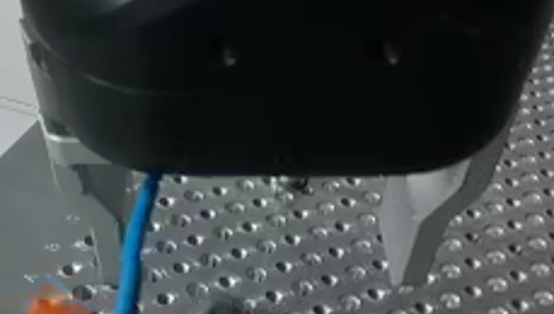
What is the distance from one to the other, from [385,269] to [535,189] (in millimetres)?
124

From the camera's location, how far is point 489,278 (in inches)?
13.20

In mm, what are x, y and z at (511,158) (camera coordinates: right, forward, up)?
(131, 431, -2)

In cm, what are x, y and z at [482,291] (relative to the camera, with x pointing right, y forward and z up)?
(8.9, 32.6, -5.9)

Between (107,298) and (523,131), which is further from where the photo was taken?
(523,131)

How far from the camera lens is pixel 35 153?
0.346 meters

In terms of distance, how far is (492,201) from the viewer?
38.8 cm

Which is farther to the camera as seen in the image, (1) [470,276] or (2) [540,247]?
(2) [540,247]

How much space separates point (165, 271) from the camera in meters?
0.295

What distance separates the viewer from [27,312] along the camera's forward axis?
25.9 centimetres

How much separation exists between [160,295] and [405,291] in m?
0.106

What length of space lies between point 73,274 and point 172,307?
4.2 centimetres

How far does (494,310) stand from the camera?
0.318m

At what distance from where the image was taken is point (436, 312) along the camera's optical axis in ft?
1.013

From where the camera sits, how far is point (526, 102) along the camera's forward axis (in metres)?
0.495

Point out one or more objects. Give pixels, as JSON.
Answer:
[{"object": "cable", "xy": [134, 264]}]

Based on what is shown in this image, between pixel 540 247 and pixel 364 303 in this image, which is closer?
pixel 364 303

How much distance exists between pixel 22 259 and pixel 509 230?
0.230 m
